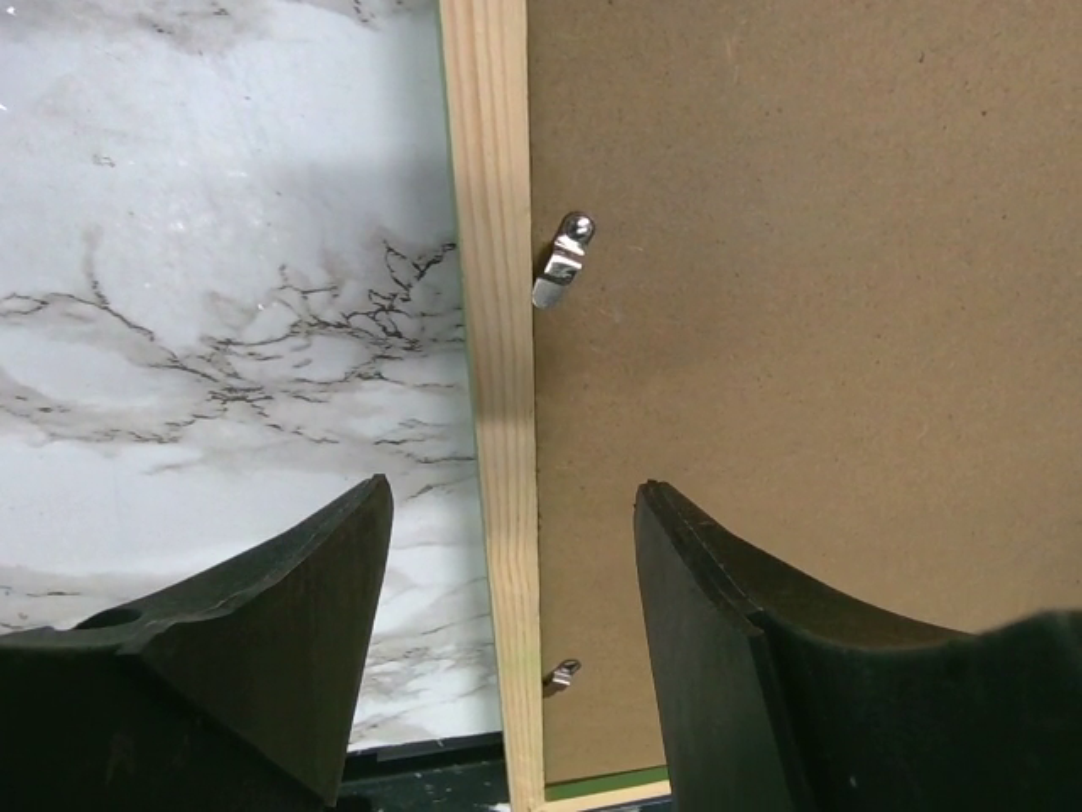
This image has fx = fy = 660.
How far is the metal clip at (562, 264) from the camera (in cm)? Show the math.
Real span: about 2.4 cm
Endpoints: (543, 308), (584, 215)
Span in the image = sqrt((584 - 543)^2 + (308 - 215)^2) = 102 px
Depth = focal length * real span / span in the image = 660 * 2.4 / 102 = 15.5 cm
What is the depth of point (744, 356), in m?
0.182
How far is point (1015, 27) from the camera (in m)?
0.144
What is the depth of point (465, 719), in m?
0.278
